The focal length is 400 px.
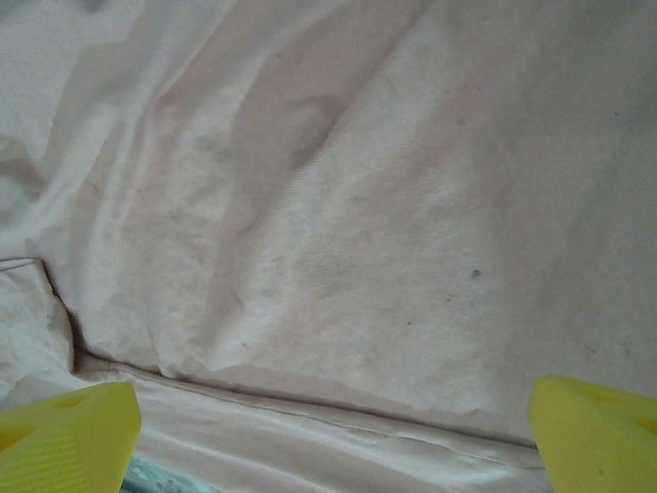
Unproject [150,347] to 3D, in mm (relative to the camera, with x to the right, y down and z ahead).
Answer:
(-138, 77, 306)

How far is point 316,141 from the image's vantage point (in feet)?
0.648

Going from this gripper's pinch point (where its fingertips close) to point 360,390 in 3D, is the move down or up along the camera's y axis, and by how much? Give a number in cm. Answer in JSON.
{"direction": "down", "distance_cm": 5.0}

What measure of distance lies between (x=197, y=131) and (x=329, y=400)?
17.9cm

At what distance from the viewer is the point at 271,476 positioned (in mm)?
301

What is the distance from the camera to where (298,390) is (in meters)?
0.259

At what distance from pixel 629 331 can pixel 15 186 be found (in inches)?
16.38

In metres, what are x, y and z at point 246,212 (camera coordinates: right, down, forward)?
(-0.047, -0.020, 0.230)

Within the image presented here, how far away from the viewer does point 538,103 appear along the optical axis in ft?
0.503

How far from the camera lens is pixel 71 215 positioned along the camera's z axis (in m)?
0.301

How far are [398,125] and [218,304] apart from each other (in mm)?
162

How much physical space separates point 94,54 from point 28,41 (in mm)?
61

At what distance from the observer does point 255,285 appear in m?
0.244

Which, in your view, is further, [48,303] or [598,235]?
[48,303]

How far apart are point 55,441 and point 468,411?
0.637 feet

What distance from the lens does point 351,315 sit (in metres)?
0.222

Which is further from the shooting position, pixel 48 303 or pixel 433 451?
pixel 48 303

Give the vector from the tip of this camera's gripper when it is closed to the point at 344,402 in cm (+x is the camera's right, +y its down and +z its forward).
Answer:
(0.8, 6.0, 15.2)

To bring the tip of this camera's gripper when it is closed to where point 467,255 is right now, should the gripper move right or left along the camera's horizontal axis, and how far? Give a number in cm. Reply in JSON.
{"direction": "right", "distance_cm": 6.2}

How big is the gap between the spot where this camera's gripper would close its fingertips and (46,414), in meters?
0.058

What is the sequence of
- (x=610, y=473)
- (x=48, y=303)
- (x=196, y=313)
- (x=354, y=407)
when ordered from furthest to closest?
(x=48, y=303), (x=196, y=313), (x=354, y=407), (x=610, y=473)

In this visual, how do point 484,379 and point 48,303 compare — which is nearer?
point 484,379

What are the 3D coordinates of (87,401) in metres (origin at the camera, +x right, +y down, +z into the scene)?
(-0.049, 0.031, 0.080)

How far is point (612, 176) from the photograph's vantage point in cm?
15.1

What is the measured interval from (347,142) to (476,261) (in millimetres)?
82

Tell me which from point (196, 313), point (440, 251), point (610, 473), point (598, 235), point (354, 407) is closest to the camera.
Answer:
point (610, 473)

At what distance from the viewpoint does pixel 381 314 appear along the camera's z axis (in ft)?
0.700
